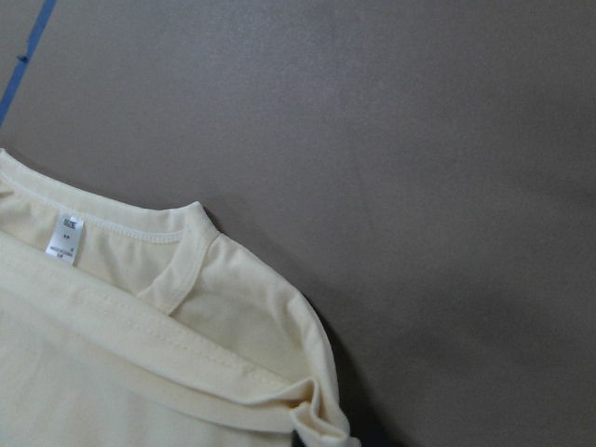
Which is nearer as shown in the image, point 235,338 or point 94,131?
point 235,338

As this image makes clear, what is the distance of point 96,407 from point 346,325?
138 mm

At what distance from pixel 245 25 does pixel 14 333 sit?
21.5 cm

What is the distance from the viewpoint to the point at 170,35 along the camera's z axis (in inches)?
8.81

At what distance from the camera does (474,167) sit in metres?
0.16

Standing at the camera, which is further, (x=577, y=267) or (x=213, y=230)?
(x=213, y=230)

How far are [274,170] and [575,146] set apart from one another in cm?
11.6

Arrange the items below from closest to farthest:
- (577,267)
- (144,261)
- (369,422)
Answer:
(577,267)
(369,422)
(144,261)

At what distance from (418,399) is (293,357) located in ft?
0.17

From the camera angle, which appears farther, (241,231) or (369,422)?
(241,231)

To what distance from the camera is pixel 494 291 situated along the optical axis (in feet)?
0.50

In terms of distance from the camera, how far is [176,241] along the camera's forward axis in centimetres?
20.6

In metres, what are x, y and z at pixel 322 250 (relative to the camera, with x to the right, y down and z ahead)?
(0.010, 0.012, 0.181)

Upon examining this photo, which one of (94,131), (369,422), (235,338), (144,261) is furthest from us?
(94,131)

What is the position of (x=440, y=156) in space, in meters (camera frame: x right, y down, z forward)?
(0.054, -0.025, 0.165)

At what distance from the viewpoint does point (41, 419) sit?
0.757 ft

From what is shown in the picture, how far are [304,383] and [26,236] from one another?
0.19 metres

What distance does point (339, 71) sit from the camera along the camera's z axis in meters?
0.18

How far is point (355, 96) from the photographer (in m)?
0.18

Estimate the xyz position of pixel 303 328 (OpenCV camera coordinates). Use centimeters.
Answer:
(0.2, 4.3, 17.6)

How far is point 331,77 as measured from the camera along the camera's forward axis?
186 mm

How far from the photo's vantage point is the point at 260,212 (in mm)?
194

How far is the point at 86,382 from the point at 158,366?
5.7cm
